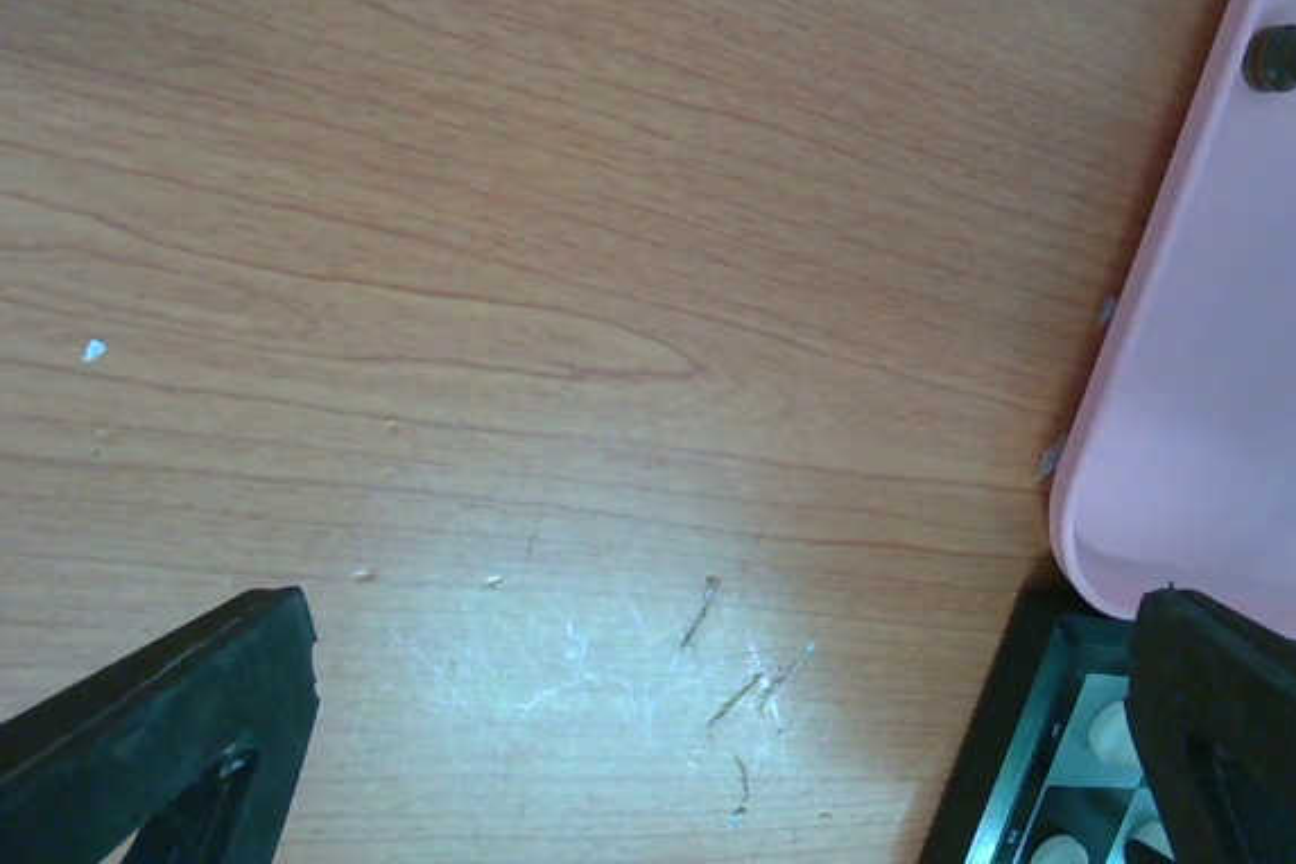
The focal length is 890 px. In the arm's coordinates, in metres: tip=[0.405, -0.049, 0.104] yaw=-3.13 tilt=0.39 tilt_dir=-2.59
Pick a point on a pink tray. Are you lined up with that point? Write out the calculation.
Pink tray: at (1254, 462)
Spot straight below the gripper: (570, 398)
Error right in the image ≈ 0.186 m
Error up in the image ≈ -0.038 m
Image right, in the arm's axes = (cos(yaw), sin(yaw)) = (cos(-3.13), sin(-3.13)) = (-1.000, -0.012)
Image up, in the arm's axes = (-sin(yaw), cos(yaw)) = (0.012, -1.000)
Move = error right × image right + error up × image up = 0.186 × (-1.000, -0.012) + (-0.038) × (0.012, -1.000) = (-0.186, 0.036) m
Goal = tip + move = (0.405, -0.049) + (-0.186, 0.036) = (0.219, -0.013) m
Distance to move = √((-0.186)² + 0.036²) = 0.189 m
Lined up (within 0.02 m)? 0.189 ≥ 0.02, so no
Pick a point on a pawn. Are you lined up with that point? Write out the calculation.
Pawn: at (1290, 55)
Spot straight below the gripper: (570, 398)
Error right in the image ≈ 0.164 m
Error up in the image ≈ 0.068 m
Image right, in the arm's axes = (cos(yaw), sin(yaw)) = (cos(-3.13), sin(-3.13)) = (-1.000, -0.012)
Image up, in the arm's axes = (-sin(yaw), cos(yaw)) = (0.012, -1.000)
Move = error right × image right + error up × image up = 0.164 × (-1.000, -0.012) + 0.068 × (0.012, -1.000) = (-0.163, -0.070) m
Goal = tip + move = (0.405, -0.049) + (-0.163, -0.070) = (0.242, -0.119) m
Distance to move = √((-0.163)² + (-0.070)²) = 0.177 m
Lined up (within 0.02 m)? 0.177 ≥ 0.02, so no
